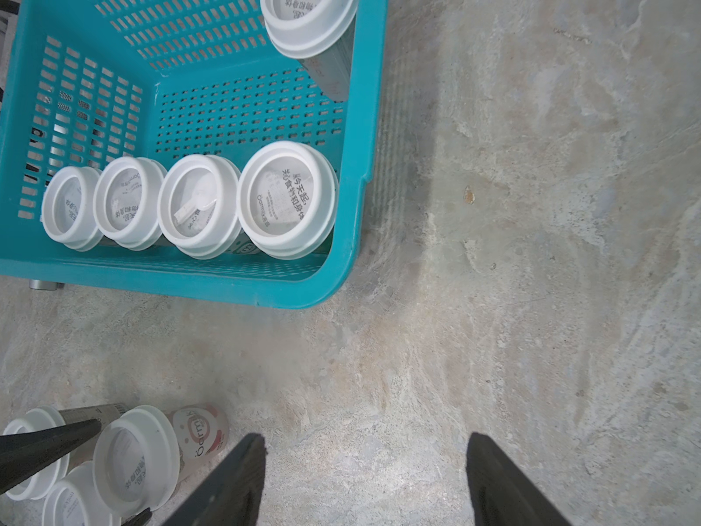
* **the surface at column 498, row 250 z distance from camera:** 216 millimeters
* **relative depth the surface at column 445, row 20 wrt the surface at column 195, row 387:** -55 millimeters
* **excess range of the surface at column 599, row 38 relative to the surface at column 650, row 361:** 36 millimeters
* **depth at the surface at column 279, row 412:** 269 millimeters
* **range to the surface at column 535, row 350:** 198 millimeters
